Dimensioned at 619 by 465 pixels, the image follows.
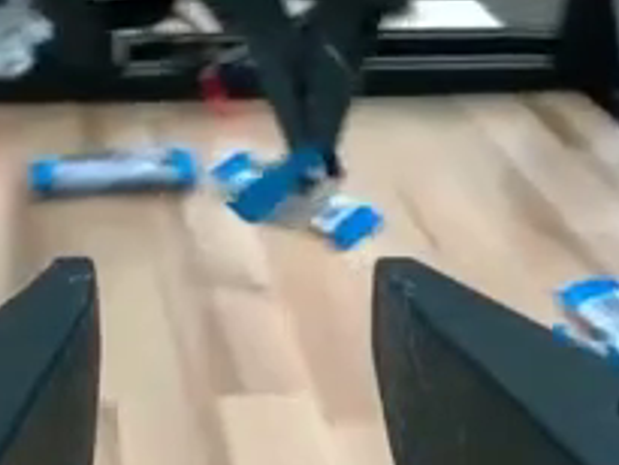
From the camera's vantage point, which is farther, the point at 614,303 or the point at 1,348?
the point at 614,303

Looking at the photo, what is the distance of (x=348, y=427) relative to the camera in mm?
419

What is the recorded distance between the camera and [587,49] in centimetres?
70.9

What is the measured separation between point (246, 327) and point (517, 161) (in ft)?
0.812

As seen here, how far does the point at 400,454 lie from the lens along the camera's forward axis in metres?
0.102

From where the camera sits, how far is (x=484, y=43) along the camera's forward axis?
0.733 meters

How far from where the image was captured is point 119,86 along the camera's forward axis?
635 millimetres

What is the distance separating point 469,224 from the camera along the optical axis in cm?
56.3

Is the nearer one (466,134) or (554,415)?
(554,415)

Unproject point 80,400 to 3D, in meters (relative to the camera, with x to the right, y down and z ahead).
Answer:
(-0.021, 0.015, 0.087)

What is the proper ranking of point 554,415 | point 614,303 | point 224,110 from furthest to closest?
point 224,110, point 614,303, point 554,415

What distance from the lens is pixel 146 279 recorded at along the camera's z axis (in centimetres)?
48.1

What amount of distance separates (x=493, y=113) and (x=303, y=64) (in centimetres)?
35.7

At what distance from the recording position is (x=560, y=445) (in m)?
0.072

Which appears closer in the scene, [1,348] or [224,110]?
[1,348]

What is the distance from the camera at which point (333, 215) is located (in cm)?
53.7

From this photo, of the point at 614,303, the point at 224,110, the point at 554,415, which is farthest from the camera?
the point at 224,110

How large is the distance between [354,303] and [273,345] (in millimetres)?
54

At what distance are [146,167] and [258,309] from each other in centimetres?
12.6

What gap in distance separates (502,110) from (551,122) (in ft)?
0.104

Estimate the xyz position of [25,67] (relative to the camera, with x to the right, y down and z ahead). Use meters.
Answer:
(-0.186, -0.107, 0.615)

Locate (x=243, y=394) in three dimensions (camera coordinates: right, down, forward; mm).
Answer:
(-30, 68, 425)

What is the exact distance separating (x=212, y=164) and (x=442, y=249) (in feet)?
0.466
